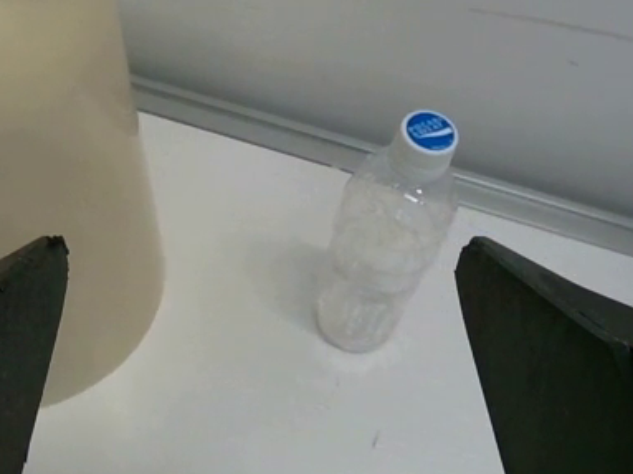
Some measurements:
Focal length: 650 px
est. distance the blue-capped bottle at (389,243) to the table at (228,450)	7.1 in
